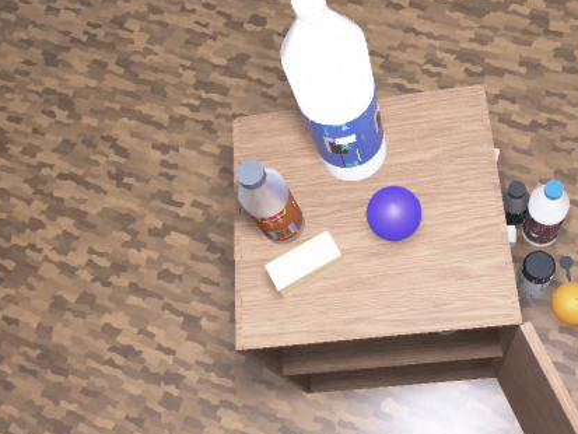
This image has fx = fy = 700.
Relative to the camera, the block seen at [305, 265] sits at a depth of 0.832 metres.
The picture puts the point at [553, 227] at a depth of 1.181 metres.
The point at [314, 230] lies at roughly 0.893 metres from the camera.
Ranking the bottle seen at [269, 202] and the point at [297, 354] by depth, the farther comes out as the point at [297, 354].
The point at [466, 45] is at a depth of 1.458 metres.
